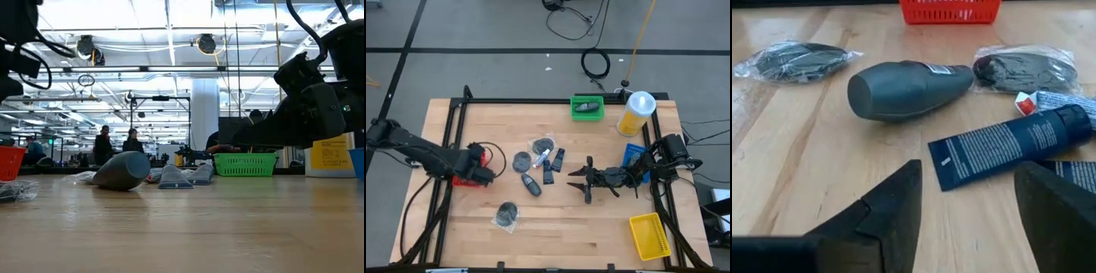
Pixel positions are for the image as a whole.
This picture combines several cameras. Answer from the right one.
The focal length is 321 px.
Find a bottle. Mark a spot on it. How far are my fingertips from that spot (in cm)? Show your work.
Where the fingertips would meet: at (968, 173), depth: about 10.9 cm
Bottle: at (906, 88), depth: about 23.2 cm
Ahead = object depth - fingertip depth = 23.2 - 10.9 = 12.3 cm
Right of the fingertips: about -3.3 cm
Down from the fingertips: about -4.0 cm
Distance = sqrt(ahead^2 + right^2 + down^2) = sqrt(12.3^2 + (-3.3)^2 + (-4.0)^2) = 13.3 cm
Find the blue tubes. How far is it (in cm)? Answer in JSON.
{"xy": [1013, 145], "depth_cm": 20.3}
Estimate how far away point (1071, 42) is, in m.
0.408
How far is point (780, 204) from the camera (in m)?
0.186
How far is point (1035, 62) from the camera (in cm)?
31.5
